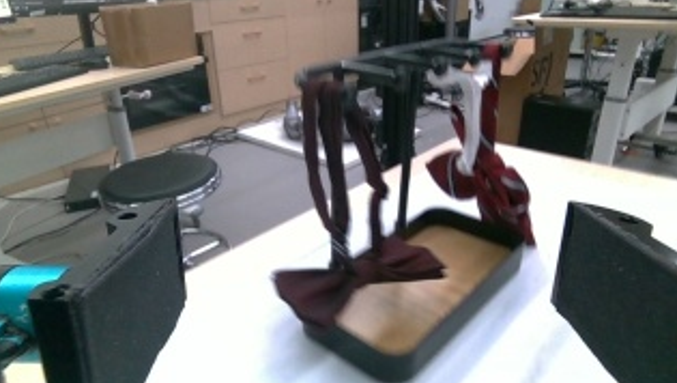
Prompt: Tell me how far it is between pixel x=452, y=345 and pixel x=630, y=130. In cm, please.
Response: 201.9 cm

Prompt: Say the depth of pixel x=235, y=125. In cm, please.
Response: 298.3 cm

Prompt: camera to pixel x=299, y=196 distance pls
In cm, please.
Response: 208.9 cm

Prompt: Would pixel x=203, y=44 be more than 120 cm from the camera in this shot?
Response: yes

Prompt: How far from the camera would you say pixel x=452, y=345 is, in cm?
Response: 33.6 cm

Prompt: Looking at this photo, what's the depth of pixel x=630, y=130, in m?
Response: 1.971 m

